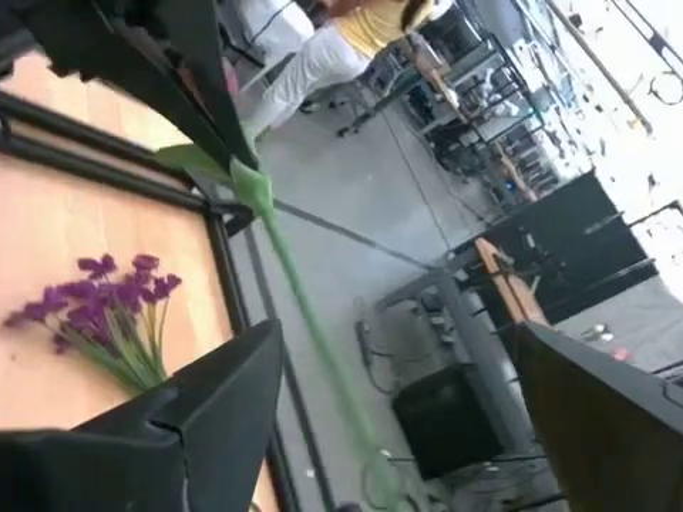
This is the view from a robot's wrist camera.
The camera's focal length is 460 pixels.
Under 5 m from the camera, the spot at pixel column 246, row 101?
Yes
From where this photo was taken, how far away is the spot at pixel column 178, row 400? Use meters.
~0.066 m
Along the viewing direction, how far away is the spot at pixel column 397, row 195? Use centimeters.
~471.4 cm
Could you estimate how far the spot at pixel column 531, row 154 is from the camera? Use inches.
~176.4 in
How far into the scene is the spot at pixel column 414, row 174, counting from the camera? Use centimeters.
~535.2 cm
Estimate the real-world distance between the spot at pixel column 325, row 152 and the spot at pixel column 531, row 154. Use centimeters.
~214.4 cm
